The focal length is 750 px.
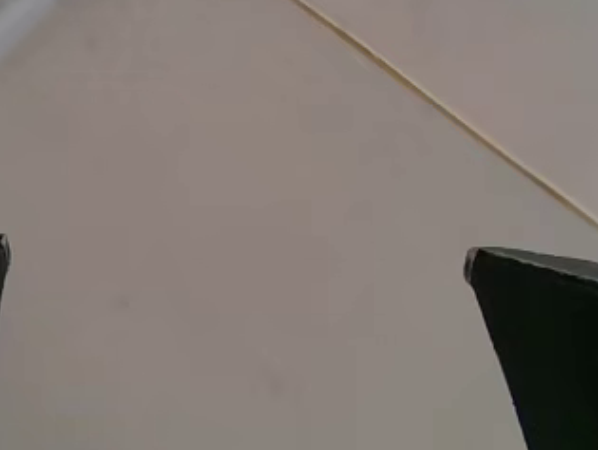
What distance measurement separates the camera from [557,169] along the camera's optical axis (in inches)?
12.61

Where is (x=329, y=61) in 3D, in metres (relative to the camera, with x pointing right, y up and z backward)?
(0.012, 0.068, -0.314)

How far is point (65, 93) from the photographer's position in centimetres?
23.9

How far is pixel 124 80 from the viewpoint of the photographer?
0.838 feet

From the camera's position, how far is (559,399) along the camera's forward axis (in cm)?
8.7

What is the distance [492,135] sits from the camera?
0.319 meters

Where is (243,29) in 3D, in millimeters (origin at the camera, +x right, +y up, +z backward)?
(-23, 80, -305)

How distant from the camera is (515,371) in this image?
0.097 metres

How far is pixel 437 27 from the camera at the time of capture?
0.364 metres

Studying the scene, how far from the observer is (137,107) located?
24.9 cm

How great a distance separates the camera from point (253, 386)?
0.194 metres

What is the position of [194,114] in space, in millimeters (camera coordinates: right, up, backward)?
(-36, 38, -257)
